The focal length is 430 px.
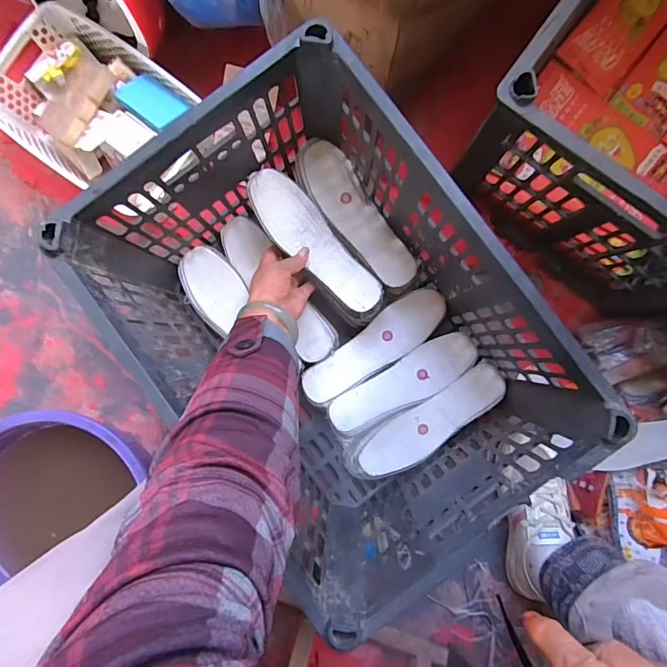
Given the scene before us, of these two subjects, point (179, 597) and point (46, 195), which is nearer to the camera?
point (179, 597)

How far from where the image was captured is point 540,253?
0.630 meters

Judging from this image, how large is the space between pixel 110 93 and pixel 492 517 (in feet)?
2.381

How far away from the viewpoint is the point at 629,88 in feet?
1.938

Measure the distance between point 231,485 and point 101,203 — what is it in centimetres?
31.2

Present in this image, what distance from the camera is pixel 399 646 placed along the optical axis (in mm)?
634

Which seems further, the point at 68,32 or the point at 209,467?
the point at 68,32

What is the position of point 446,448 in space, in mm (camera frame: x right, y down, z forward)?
(159, 162, 599)

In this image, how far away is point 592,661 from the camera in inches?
7.94

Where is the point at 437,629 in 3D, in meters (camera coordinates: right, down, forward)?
(0.160, 0.457, 0.657)

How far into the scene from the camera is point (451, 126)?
0.711 m

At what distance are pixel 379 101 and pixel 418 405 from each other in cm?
39.2

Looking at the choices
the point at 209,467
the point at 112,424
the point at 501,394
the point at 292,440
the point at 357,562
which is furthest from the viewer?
the point at 112,424

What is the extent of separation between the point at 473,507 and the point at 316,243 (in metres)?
0.361

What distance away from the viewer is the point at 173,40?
0.683 meters

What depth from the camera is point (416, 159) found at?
0.402m

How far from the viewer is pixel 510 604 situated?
2.111ft

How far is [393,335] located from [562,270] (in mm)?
279

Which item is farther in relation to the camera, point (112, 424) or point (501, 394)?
point (112, 424)

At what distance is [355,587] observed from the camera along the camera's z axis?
43.5 cm

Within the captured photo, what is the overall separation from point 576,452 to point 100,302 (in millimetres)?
468

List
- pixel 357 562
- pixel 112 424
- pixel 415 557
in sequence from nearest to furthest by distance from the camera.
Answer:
pixel 415 557 < pixel 357 562 < pixel 112 424

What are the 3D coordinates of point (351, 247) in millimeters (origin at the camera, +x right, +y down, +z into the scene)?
(25, -118, 587)
